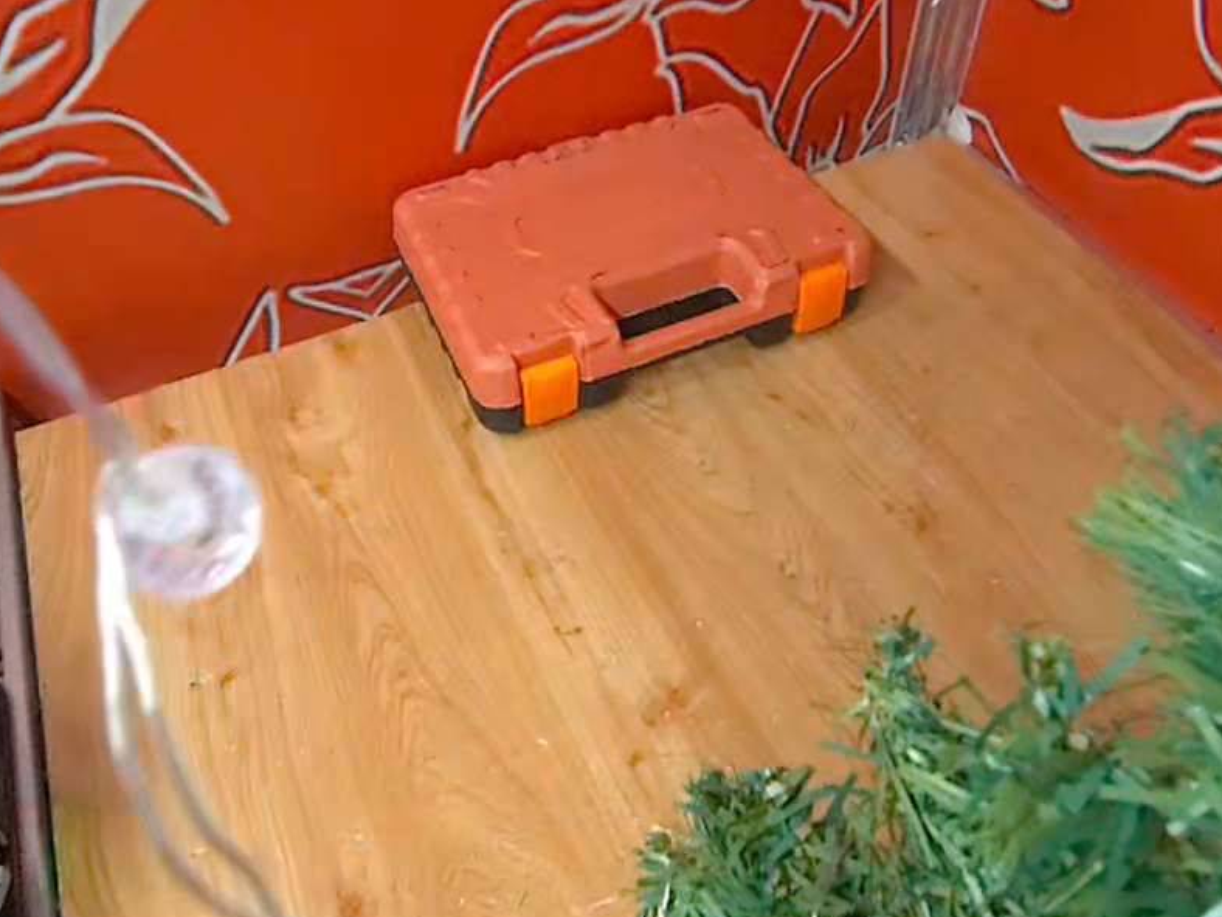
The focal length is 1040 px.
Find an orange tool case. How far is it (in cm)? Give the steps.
Location: (641, 241)
Edge pixels: (435, 321), (819, 188)
Size in the image = √((819 - 435)² + (321 - 188)²) = 406 px
True size ≈ 26.9 cm
Distance = focal length · true size / size in the image = 1040 · 26.9 / 406 = 68.9 cm
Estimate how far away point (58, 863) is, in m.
0.471
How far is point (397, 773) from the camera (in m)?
0.493
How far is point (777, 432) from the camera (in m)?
0.628
